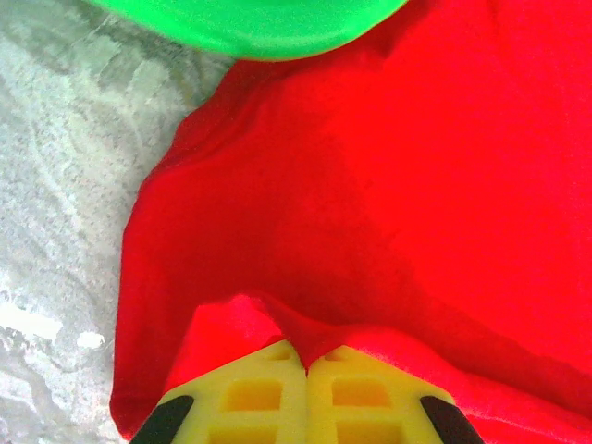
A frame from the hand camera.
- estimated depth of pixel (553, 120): 9.2 inches
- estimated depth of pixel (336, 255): 8.5 inches
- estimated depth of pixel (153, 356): 7.3 inches
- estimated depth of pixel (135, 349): 7.2 inches
